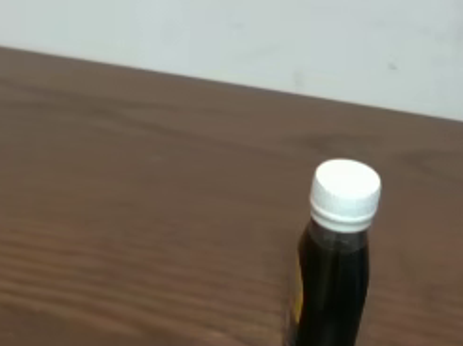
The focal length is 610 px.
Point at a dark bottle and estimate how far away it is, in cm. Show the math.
Location: (334, 290)
Edges: (296, 267), (368, 278)
Apparent size = sqrt((368 - 296)^2 + (278 - 267)^2) = 73 px
Real size: about 3.4 cm
Depth = focal length * real size / apparent size = 610 * 3.4 / 73 = 28.4 cm
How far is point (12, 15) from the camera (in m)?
0.612
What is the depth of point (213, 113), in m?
0.563
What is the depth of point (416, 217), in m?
0.457
